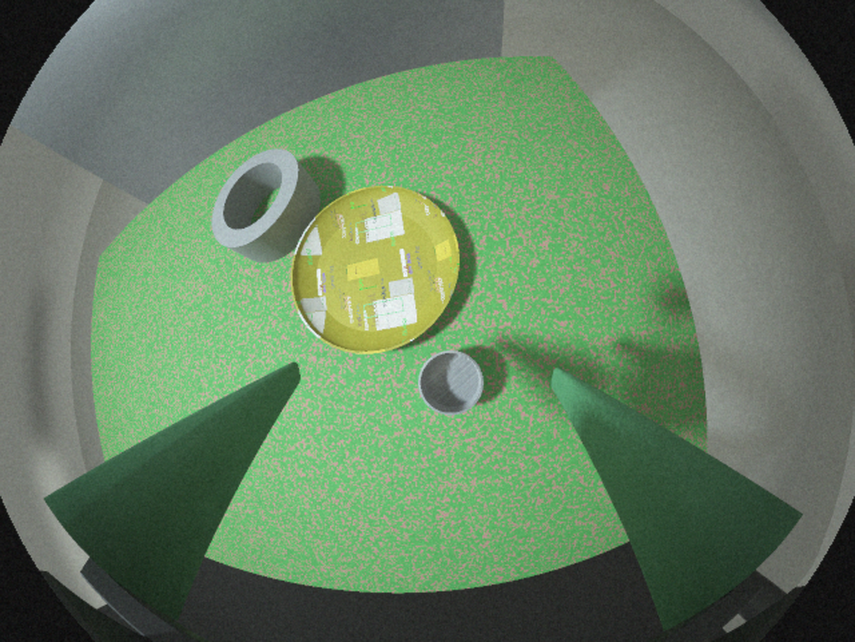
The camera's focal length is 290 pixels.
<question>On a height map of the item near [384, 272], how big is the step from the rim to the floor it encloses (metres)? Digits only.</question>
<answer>0.015</answer>
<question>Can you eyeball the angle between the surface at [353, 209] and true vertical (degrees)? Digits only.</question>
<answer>56</answer>
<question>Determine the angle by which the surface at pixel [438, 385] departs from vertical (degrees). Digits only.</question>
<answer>90</answer>
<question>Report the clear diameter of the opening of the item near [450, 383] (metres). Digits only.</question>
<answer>0.042</answer>
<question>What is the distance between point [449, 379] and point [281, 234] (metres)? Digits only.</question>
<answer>0.195</answer>
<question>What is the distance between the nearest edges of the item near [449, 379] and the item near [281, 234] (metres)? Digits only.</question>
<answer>0.172</answer>
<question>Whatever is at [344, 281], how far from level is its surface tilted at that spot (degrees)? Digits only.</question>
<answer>0</answer>
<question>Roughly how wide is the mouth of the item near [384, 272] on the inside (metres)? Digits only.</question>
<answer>0.144</answer>
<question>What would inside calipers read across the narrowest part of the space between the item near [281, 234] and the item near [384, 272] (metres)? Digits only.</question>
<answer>0.011</answer>
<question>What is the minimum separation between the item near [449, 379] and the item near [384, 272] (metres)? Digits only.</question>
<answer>0.019</answer>
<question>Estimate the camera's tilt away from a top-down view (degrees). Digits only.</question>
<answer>10</answer>
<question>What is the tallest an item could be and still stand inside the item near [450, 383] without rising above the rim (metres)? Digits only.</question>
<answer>0.026</answer>
